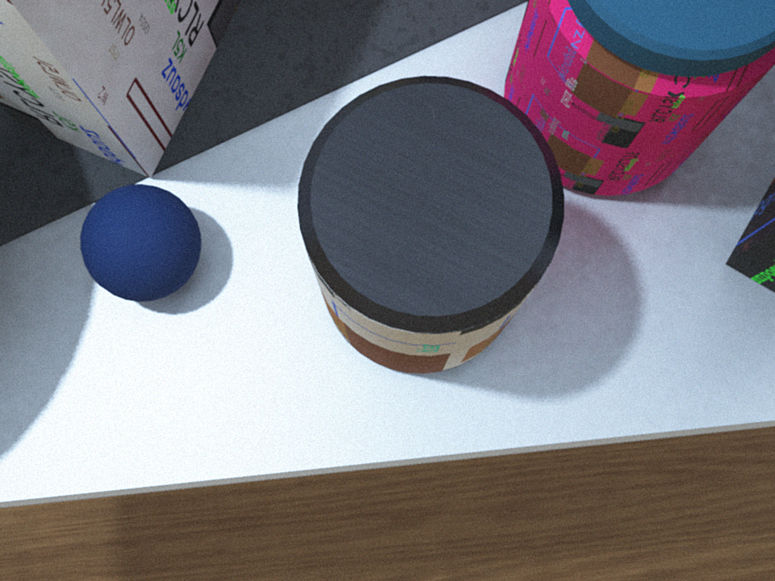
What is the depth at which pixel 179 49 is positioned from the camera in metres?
0.35

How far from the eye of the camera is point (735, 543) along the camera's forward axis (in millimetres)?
1054

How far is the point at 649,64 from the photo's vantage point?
26.7cm

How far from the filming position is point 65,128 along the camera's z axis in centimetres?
35.7

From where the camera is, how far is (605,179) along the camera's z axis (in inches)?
13.92

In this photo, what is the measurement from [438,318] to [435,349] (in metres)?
0.04

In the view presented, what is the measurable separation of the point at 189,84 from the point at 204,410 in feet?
0.41

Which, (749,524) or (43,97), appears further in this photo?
(749,524)

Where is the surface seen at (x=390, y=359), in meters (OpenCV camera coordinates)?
(0.001, 0.024, 0.331)

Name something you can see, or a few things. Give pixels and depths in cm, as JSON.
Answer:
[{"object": "ball", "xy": [140, 243], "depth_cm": 33.2}]

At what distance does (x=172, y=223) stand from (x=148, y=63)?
5.5 cm

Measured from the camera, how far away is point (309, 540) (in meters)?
1.06

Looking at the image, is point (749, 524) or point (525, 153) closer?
point (525, 153)

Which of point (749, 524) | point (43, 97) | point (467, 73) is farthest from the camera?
point (749, 524)

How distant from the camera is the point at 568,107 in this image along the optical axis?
0.31 m

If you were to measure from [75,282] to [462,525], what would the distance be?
2.497ft

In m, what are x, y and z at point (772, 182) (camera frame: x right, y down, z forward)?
(0.149, -0.042, 0.375)

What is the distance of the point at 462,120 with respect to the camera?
0.27 metres
